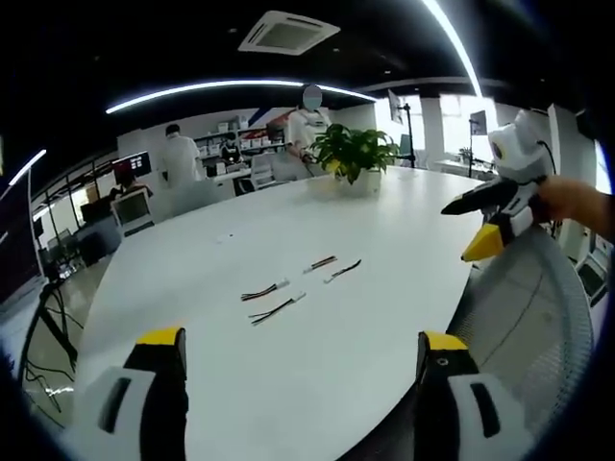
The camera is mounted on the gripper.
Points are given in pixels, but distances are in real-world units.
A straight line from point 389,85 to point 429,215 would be 586 cm long.
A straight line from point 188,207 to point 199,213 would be 22 cm long.
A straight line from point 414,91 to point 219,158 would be 605 cm long.
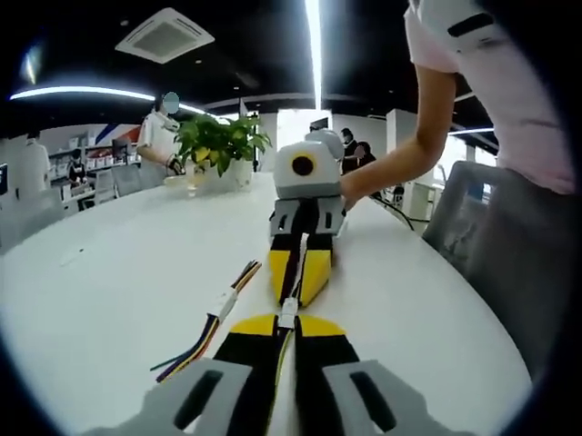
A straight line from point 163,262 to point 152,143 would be 135 cm long.
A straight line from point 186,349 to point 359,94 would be 534 cm long.
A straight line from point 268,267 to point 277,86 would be 510 cm long.
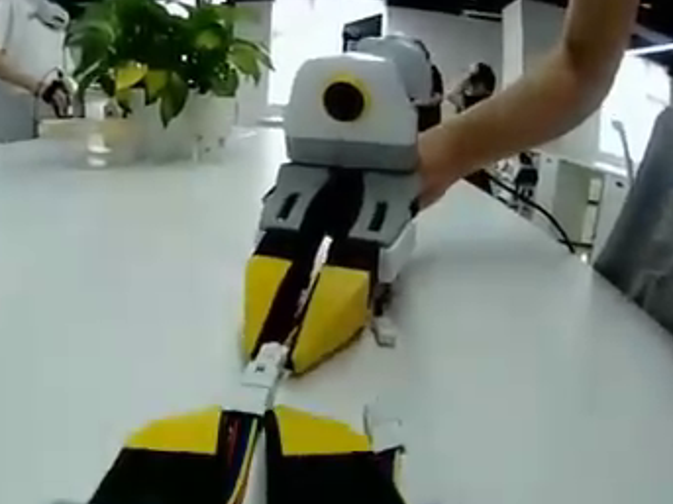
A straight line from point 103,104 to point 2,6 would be 86 cm long.
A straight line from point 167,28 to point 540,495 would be 72 cm long.
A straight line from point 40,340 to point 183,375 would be 7 cm long.
